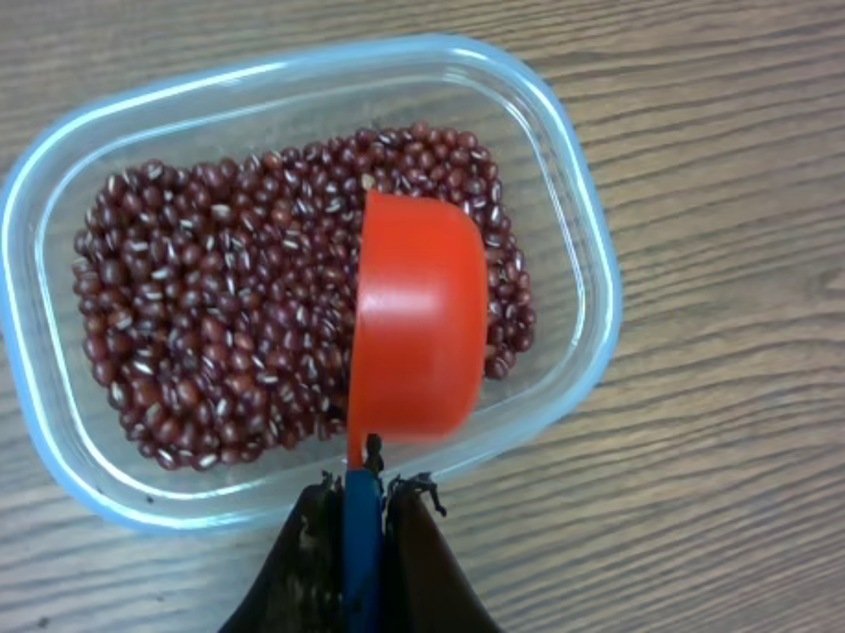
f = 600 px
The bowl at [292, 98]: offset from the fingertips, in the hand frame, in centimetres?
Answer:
Left: 2.5cm, up: 5.2cm and forward: 10.3cm
